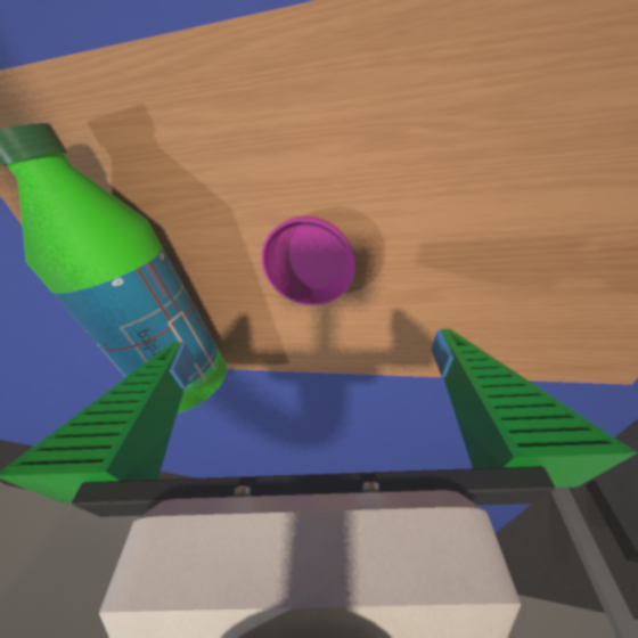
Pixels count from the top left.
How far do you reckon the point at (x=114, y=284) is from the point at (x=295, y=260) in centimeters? About 11.0 cm
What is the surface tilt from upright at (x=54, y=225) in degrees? About 52 degrees
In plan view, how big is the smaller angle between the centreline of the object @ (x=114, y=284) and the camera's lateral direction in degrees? About 78 degrees
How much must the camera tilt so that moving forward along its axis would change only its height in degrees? About 38 degrees
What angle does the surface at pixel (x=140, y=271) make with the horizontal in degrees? About 71 degrees
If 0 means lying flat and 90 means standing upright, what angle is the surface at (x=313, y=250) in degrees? About 0 degrees
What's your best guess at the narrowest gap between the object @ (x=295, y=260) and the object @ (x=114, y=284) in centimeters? About 6.4 cm
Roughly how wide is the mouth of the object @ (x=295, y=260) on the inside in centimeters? About 5.8 cm
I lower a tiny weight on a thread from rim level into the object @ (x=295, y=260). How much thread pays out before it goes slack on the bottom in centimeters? About 1.3 cm
